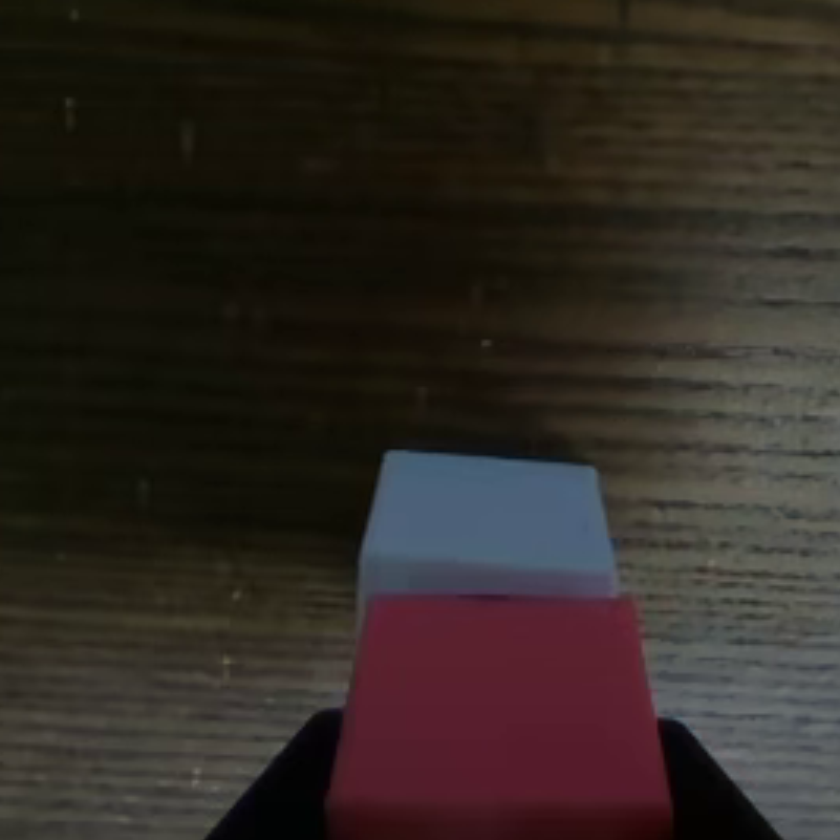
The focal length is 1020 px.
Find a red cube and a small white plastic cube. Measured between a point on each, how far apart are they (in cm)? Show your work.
Red cube: at (495, 803), depth ≈ 7.6 cm
Small white plastic cube: at (489, 526), depth ≈ 11.0 cm
Gap across the image ≈ 1.7 cm
Depth gap = 11.0 - 7.6 = 3.4 cm
Total distance = sqrt(gap across the image^2 + depth gap^2) = sqrt(1.7^2 + 3.4^2) = 3.8 cm
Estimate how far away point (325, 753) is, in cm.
9.2
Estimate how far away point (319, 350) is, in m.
0.120
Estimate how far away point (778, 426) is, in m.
0.123
